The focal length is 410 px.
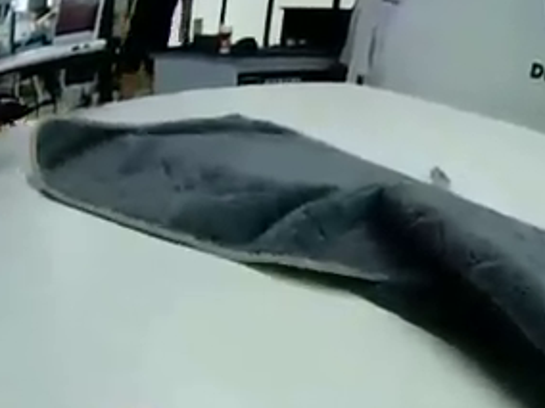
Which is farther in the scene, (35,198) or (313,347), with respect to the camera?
(35,198)

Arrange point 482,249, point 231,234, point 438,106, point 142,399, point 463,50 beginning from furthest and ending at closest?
point 463,50
point 438,106
point 231,234
point 482,249
point 142,399

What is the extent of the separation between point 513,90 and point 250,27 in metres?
3.55

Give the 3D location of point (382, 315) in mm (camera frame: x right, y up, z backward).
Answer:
(59, -60, -207)

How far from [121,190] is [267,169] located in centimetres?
14.1

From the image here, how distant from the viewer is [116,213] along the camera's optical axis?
1.004 feet

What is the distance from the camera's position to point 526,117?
2218 millimetres

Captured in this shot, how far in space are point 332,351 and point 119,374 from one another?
0.339 feet

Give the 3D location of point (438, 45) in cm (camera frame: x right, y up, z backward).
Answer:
(109.3, 115.3, -252.7)

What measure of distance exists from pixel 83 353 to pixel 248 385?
0.284 ft

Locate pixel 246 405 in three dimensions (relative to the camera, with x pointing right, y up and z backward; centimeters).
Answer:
(-1.4, -8.2, -15.4)

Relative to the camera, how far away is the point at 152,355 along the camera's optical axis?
7.09 inches

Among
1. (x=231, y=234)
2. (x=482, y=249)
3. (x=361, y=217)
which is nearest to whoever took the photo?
(x=482, y=249)

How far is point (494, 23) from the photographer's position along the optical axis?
2.22 m

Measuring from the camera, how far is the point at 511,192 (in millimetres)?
395

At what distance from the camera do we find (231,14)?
5.12 meters

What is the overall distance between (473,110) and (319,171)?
253.1 centimetres

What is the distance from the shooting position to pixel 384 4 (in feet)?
8.23

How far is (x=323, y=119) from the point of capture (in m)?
0.67

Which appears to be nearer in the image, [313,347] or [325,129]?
[313,347]

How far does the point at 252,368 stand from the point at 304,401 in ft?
0.10

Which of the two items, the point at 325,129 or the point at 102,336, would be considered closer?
the point at 102,336

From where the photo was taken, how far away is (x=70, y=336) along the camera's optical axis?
0.617ft
